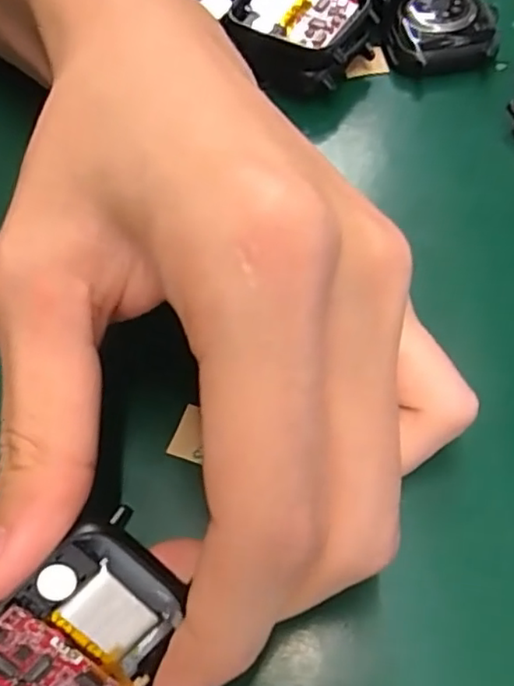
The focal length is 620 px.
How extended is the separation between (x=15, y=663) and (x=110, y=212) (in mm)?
89

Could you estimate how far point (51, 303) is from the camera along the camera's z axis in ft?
0.395

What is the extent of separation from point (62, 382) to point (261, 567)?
0.170ft

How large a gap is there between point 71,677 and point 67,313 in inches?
2.84

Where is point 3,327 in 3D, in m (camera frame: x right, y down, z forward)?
(-0.050, -0.002, 0.120)

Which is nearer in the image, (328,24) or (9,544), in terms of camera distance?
(9,544)

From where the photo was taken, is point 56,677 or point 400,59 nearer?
point 56,677

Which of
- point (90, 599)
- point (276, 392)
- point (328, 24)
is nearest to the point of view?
point (276, 392)

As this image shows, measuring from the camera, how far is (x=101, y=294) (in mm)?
124

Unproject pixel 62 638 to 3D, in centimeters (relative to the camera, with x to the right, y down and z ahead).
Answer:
(-3.9, 5.9, 11.5)

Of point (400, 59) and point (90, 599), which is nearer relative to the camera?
point (90, 599)

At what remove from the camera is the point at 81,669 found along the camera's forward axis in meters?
0.117

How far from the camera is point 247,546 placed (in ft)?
0.317

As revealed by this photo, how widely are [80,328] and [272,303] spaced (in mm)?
45

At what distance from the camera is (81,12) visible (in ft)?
0.507

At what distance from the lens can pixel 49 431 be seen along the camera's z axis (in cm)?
11.3

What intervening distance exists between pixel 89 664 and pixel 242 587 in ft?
0.142

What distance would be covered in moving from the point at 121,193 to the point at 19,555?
69mm

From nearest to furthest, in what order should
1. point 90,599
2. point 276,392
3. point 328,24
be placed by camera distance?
point 276,392 → point 90,599 → point 328,24

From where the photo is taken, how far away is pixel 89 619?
117 millimetres

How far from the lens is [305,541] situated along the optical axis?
96 mm

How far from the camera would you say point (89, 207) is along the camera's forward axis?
123 millimetres

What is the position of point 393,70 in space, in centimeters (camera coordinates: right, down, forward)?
(4.7, -9.5, 23.7)
